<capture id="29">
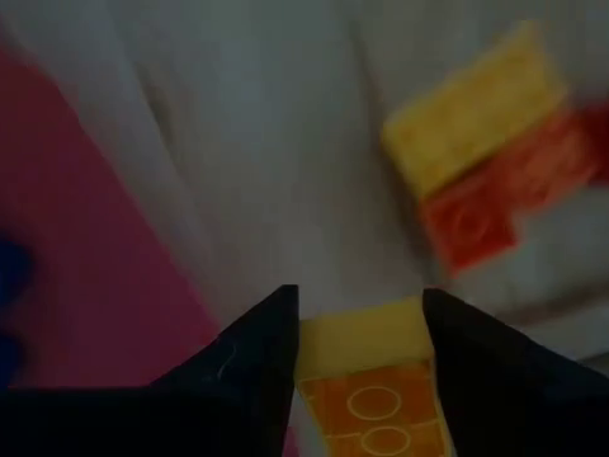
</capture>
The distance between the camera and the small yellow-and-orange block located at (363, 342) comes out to 4 inches.
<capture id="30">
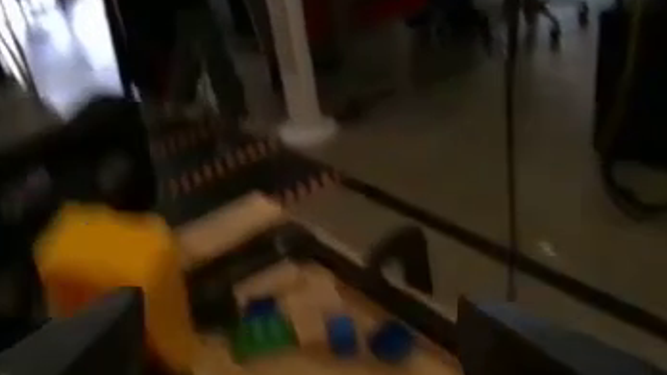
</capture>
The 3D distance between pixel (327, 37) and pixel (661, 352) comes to 87 inches.
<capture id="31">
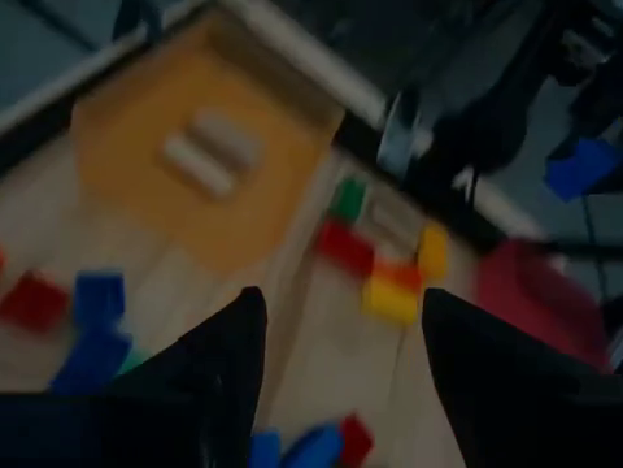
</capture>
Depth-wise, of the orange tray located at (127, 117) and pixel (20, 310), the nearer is pixel (20, 310).
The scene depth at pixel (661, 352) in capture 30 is 66 inches.
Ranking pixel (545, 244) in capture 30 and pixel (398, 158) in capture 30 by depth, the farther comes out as pixel (398, 158) in capture 30.
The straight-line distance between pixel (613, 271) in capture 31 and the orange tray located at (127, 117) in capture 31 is 28 inches.
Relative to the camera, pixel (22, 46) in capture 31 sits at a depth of 52 inches.
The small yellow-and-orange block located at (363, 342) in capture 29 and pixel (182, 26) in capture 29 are 6 inches apart.
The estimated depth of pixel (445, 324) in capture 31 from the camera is 4 inches.
